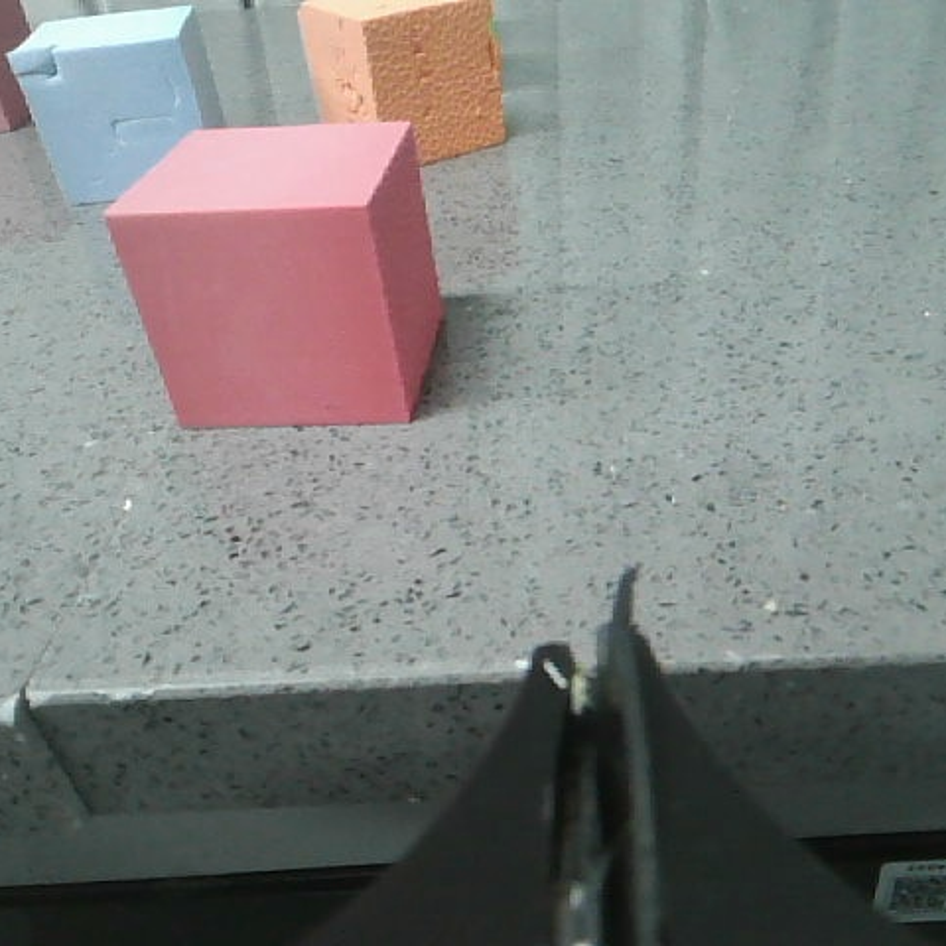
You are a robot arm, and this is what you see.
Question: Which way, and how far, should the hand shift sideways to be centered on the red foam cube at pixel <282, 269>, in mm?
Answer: That's 73 millimetres to the left.

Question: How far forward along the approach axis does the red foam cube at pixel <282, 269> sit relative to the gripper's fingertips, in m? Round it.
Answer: Looks like 0.13 metres.

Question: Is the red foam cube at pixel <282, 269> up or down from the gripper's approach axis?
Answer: It's up in the gripper's frame.

